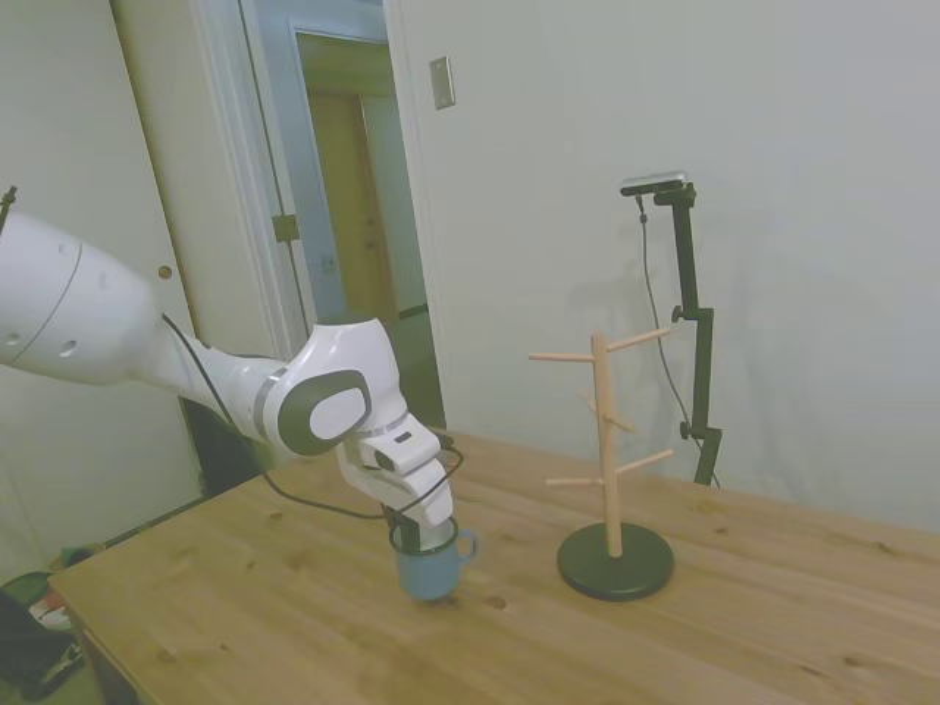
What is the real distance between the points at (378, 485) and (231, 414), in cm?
20.3
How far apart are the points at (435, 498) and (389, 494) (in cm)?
8.1
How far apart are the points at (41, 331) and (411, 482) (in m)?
0.380
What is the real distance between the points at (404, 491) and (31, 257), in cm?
43.6
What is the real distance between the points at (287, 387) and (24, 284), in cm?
24.3
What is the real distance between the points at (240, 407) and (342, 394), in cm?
12.1
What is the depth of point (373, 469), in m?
0.709
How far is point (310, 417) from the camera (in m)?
0.586
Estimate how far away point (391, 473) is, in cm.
67.8
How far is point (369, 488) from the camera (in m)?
0.764
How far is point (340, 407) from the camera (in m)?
0.609
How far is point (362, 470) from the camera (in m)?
0.760
